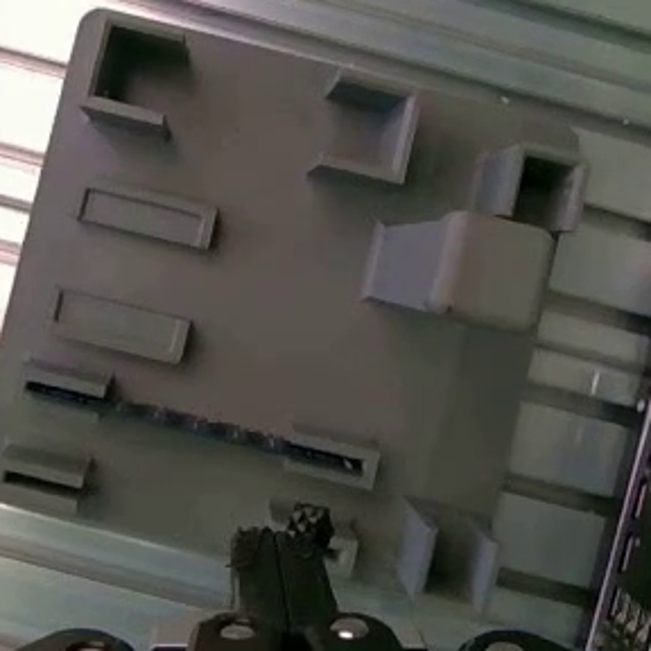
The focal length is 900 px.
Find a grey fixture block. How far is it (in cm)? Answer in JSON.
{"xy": [475, 267], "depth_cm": 23.6}
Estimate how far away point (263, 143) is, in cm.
37.4
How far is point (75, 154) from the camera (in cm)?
37.3
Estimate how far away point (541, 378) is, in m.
0.382
